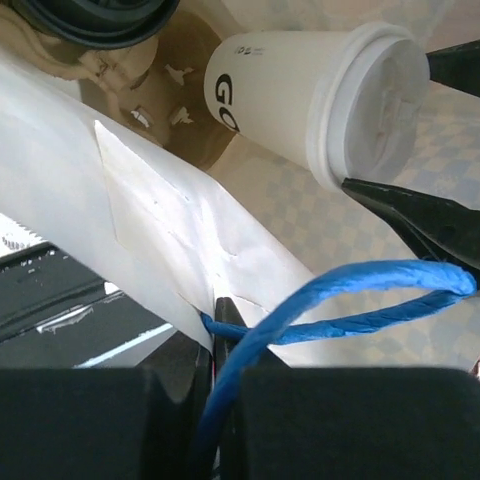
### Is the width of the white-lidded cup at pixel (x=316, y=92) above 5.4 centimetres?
Yes

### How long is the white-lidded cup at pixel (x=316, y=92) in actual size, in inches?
Looks like 4.8 inches.

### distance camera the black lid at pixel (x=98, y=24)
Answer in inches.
I'd estimate 7.6 inches.

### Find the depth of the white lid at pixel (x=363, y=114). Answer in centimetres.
20.8 centimetres, roughly.

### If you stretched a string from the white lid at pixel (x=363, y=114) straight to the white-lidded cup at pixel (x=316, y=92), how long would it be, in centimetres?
Somewhere around 2.7 centimetres.

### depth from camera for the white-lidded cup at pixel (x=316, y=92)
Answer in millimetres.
Estimated at 201 millimetres.

